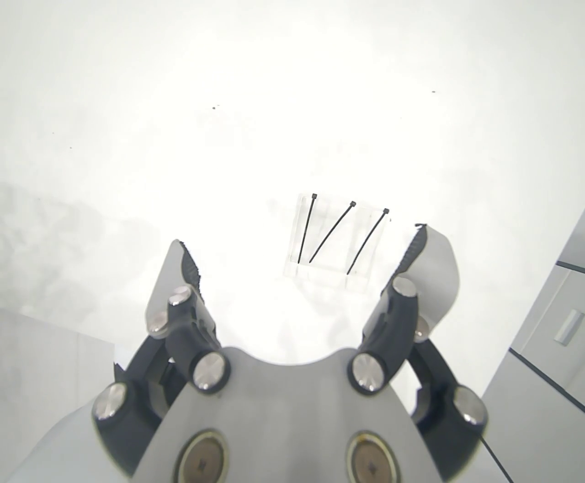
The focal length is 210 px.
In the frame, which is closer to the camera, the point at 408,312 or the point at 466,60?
the point at 408,312

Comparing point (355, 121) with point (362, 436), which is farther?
point (355, 121)

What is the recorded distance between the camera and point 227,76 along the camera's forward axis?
0.227 m

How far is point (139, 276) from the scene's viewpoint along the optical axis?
11.35 inches

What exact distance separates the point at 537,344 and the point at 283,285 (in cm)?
96.6

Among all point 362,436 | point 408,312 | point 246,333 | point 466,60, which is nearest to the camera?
point 362,436

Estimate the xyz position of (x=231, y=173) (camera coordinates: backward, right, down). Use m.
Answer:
(-0.250, -0.093, -0.066)

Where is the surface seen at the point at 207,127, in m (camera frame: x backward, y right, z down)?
(-0.241, -0.118, -0.117)

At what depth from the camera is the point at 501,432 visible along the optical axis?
2.313 ft

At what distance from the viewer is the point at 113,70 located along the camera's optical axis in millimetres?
233

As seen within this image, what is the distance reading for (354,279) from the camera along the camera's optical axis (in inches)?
10.31

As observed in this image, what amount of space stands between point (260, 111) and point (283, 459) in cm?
26.6

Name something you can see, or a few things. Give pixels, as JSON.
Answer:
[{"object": "clear block", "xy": [361, 281]}]

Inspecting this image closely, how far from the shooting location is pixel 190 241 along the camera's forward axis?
0.897 ft

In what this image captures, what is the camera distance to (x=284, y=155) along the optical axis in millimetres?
241

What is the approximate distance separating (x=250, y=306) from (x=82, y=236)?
0.824ft

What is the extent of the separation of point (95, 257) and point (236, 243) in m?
0.207

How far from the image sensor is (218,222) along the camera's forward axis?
0.265 m
